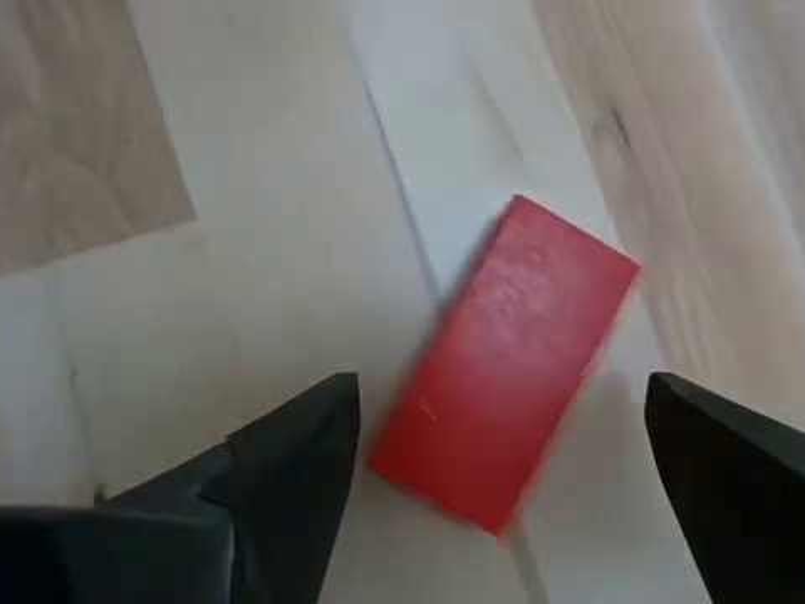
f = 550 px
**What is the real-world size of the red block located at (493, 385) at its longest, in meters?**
I'd guess 0.058 meters.

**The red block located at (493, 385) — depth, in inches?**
About 4.0 inches.

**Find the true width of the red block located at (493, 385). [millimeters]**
It measures about 29 millimeters.

